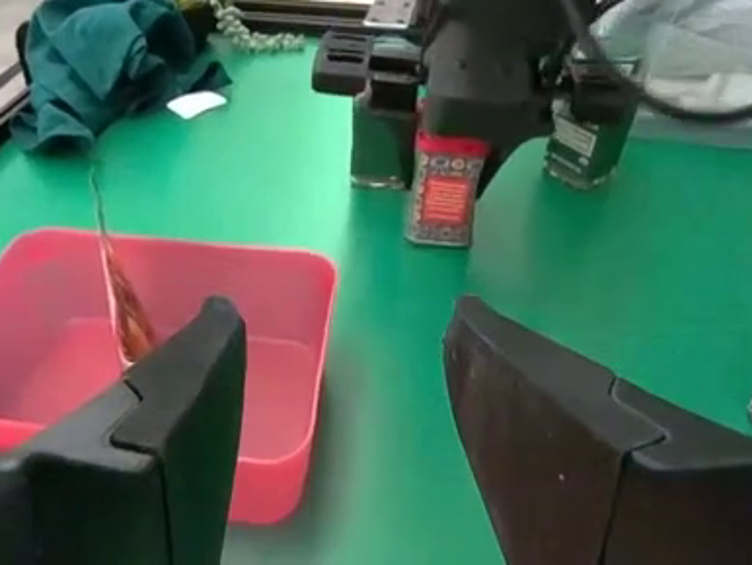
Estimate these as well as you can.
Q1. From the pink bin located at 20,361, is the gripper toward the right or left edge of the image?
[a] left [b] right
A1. b

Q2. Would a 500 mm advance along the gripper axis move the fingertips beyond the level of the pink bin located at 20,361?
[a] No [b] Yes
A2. b

